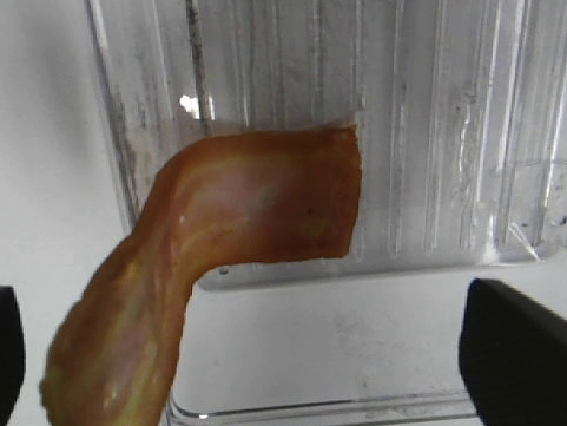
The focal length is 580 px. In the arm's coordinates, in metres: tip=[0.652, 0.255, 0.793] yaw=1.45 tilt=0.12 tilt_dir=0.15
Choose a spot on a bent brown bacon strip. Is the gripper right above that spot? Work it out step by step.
Bent brown bacon strip: pixel (261, 196)
Where the gripper would land: (233, 196)
Error right in the picture: about 0.008 m
Error up in the picture: about 0.000 m
Picture right, in the arm's axes = (cos(yaw), sin(yaw)) = (cos(1.45), sin(1.45)) = (0.121, 0.993)
Picture up, in the arm's axes = (-sin(yaw), cos(yaw)) = (-0.993, 0.121)
Move = error right * picture right + error up * picture up = 0.008 * (0.121, 0.993) + 0.000 * (-0.993, 0.121) = (0.001, 0.008) m
Target = tip + move = (0.652, 0.255) + (0.001, 0.008) = (0.653, 0.263) m
Distance to move = sqrt(0.001^2 + 0.008^2) = 0.008 m
Lined up (within 0.02 m)? 0.008 < 0.02, so yes
